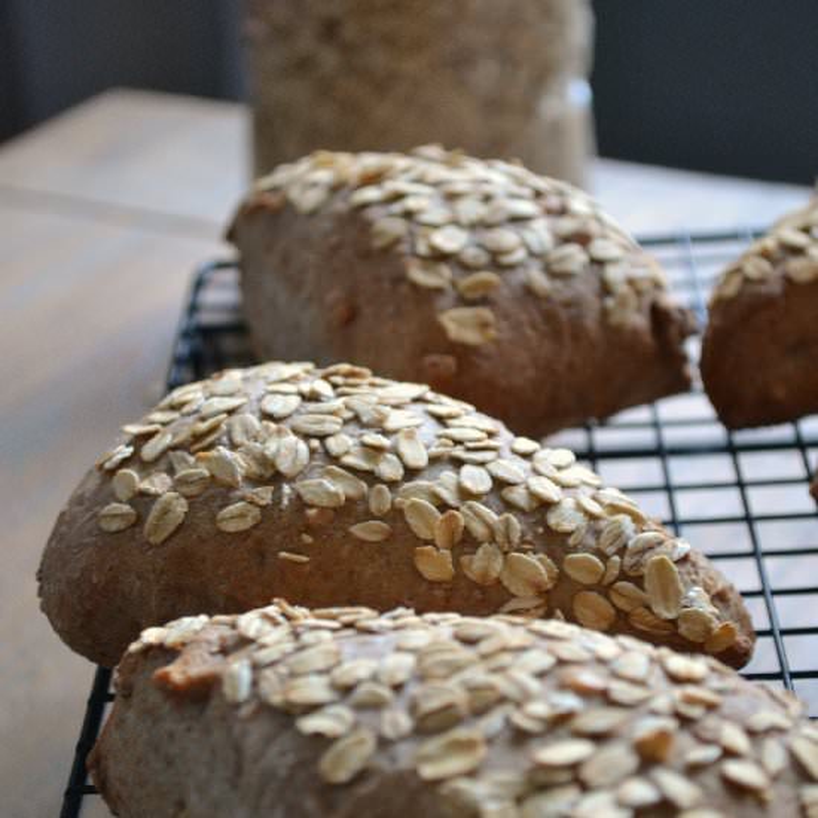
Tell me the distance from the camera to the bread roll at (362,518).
The depth is 406 mm.
